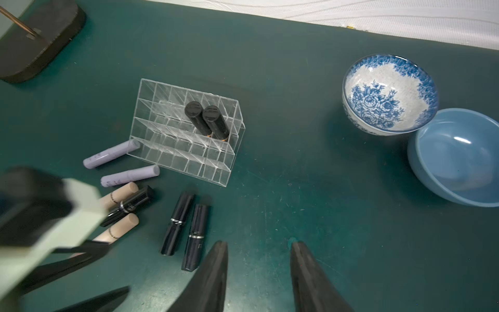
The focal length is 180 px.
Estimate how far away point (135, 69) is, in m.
0.36
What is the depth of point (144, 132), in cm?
30.7
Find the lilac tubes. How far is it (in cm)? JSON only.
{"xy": [112, 154], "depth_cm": 28.2}
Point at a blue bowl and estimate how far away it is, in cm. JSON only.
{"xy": [459, 156], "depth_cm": 25.0}
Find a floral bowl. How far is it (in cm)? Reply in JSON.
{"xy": [388, 94], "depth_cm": 27.5}
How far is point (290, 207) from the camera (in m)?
0.25
